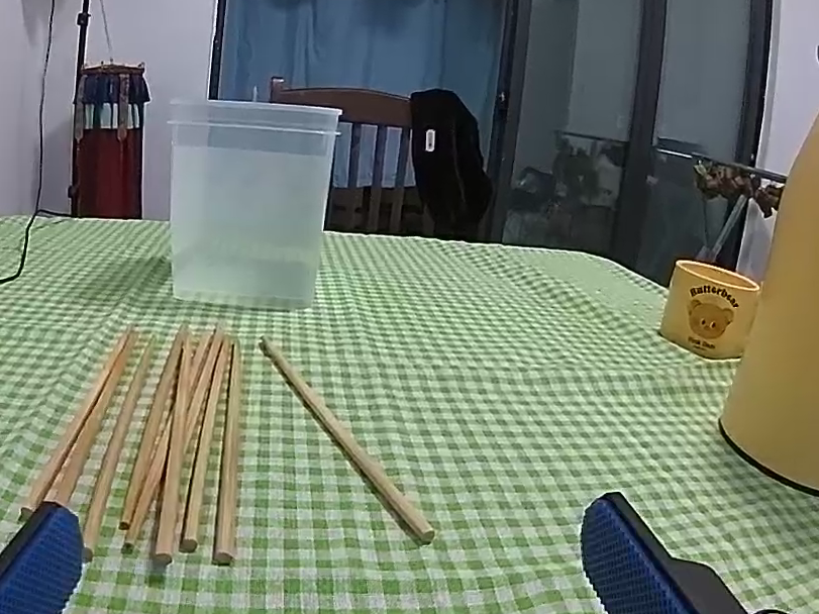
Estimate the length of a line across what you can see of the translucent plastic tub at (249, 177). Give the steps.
Actual size ≈ 13.1 cm
Edges: (171, 197), (325, 209)
Size in the image = √((325 − 171)² + (209 − 197)²) = 154 px
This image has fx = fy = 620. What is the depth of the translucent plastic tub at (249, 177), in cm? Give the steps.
Depth = focal length × actual size ÷ size in the image = 620 × 13.1 ÷ 154 = 52.7 cm
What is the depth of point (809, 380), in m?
0.297
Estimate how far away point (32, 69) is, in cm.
168.7
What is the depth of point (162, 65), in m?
1.868
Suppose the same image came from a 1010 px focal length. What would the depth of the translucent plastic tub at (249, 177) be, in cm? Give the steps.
Depth = focal length × actual size ÷ size in the image = 1010 × 13.1 ÷ 154 = 85.9 cm
